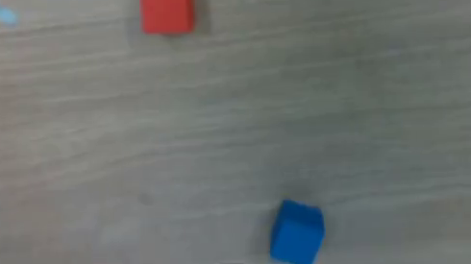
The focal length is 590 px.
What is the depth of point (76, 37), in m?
0.337
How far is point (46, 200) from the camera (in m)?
0.355
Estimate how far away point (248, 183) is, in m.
0.355
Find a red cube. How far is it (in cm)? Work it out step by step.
Position in the image: (168, 9)
Edge pixels: (141, 10), (193, 6)
Size in the image = sqrt((193 - 141)^2 + (10 - 6)^2) = 52 px
Real size: about 2.7 cm
Depth = focal length * real size / size in the image = 590 * 2.7 / 52 = 30.6 cm
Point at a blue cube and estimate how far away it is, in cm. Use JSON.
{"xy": [296, 233], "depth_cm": 33.2}
